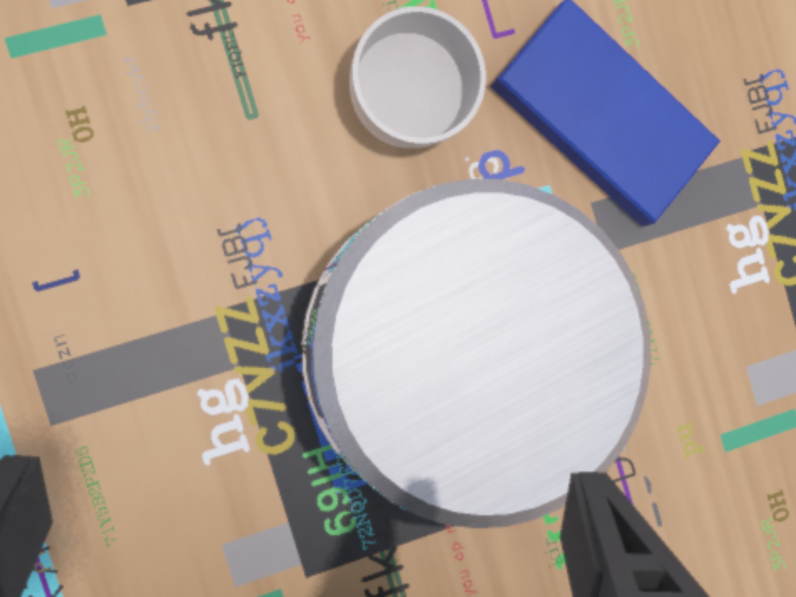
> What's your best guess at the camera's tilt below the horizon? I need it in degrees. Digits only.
78
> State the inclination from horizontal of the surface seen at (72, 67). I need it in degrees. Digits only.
0
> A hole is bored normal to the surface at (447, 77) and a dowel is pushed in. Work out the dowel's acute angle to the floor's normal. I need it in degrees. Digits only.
0
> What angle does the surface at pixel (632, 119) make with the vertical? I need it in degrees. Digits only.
90
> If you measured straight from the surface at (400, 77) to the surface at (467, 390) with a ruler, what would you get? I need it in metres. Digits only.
0.09
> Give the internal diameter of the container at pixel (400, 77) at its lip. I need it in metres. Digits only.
0.03
